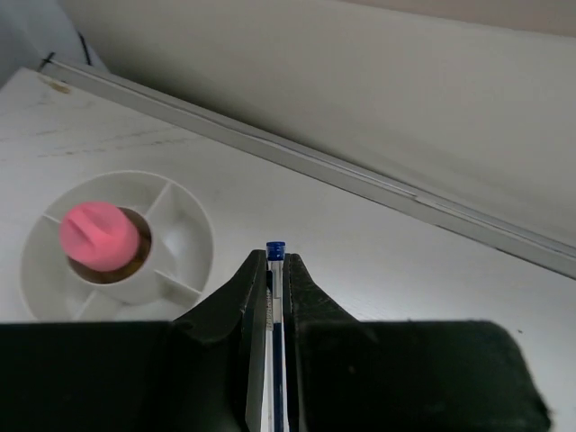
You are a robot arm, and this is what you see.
depth at point x=489, y=163 = 37 centimeters
point x=298, y=265 camera distance = 12 centimeters
depth to point x=239, y=115 = 48 centimeters
point x=86, y=130 observed depth = 42 centimeters
viewer distance to point x=254, y=382 = 8 centimeters
point x=254, y=382 → point x=508, y=264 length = 44 centimeters
